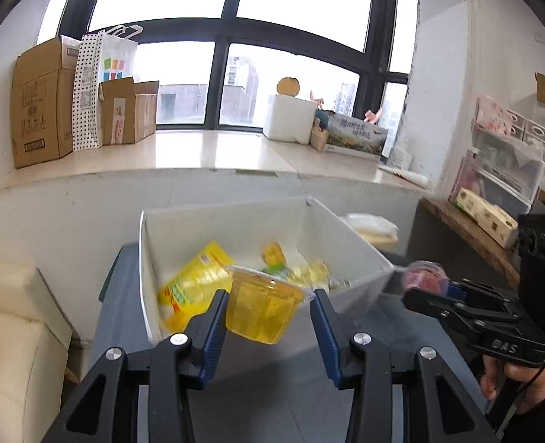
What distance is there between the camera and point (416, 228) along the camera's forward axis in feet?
2.401

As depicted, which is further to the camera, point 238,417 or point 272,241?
point 272,241

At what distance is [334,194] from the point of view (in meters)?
0.557

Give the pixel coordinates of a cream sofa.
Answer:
(10, 331)

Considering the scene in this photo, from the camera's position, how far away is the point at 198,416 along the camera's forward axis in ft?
0.552

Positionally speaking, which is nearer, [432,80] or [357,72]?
[432,80]

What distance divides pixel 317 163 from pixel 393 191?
0.799ft

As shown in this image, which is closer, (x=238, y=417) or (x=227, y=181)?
(x=238, y=417)

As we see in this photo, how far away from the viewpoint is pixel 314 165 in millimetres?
596

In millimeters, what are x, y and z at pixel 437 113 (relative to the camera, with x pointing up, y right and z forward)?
(408, 601, 610)

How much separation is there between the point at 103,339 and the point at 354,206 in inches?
24.40

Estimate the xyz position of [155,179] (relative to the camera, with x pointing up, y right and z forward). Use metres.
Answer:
(0.087, -0.238, 0.418)

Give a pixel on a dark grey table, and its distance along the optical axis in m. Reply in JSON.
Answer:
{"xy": [275, 405], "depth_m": 0.196}

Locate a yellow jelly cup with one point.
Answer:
(261, 306)

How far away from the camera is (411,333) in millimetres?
305

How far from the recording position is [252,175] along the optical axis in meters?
0.477

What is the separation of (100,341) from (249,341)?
0.218m

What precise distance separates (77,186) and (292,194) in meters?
0.499

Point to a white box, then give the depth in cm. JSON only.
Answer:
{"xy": [237, 220], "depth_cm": 36.1}

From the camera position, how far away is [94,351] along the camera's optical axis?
0.194 metres

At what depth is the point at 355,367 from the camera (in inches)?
2.66
